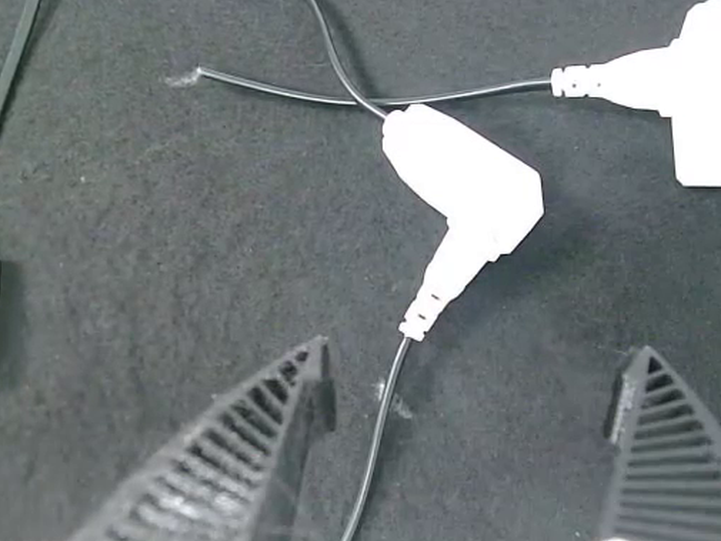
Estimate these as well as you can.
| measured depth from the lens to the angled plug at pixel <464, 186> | 19.6 centimetres |
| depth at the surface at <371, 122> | 23.5 centimetres |
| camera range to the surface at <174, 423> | 21.8 centimetres |
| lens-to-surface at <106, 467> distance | 21.9 centimetres |
